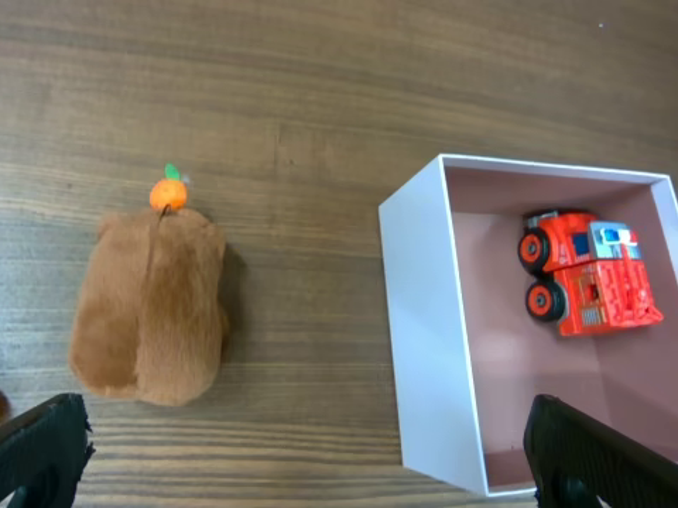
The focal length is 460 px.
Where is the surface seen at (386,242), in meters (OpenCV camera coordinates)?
(0.035, -0.009, 0.345)

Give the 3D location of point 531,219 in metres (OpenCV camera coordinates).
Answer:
(0.156, -0.028, 0.383)

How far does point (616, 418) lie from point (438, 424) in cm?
18.7

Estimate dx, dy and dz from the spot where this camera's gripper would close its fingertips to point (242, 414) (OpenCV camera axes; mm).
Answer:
(-55, 69, 196)

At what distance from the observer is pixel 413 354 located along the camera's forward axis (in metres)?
0.304

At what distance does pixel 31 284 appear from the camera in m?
0.269

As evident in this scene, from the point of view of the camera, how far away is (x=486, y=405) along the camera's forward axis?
34.8 cm

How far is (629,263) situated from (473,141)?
15.8cm

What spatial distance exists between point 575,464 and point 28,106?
359 mm

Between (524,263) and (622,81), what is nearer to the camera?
(524,263)

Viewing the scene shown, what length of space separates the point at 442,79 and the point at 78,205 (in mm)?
323

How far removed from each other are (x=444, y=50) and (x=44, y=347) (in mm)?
407

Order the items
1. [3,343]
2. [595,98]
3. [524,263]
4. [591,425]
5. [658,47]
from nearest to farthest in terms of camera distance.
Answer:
[591,425] < [3,343] < [524,263] < [595,98] < [658,47]

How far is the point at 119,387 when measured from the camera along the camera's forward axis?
0.694ft

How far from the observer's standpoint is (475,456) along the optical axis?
241mm

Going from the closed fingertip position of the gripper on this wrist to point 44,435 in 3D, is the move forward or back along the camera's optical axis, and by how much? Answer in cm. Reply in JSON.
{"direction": "back", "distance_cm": 1.8}

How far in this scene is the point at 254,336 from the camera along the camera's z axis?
1.005ft

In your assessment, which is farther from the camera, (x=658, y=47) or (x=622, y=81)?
(x=658, y=47)

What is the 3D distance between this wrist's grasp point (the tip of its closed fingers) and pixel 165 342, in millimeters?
137

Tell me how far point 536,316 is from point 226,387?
245mm

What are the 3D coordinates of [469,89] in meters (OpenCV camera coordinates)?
(0.120, -0.152, 0.431)

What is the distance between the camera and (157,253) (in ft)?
0.721

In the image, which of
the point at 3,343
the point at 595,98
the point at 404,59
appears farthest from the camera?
the point at 595,98

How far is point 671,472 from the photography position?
66 mm

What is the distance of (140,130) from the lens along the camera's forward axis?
318 millimetres

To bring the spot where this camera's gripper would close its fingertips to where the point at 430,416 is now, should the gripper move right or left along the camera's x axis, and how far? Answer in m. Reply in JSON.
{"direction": "right", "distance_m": 0.062}

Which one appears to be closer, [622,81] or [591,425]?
[591,425]
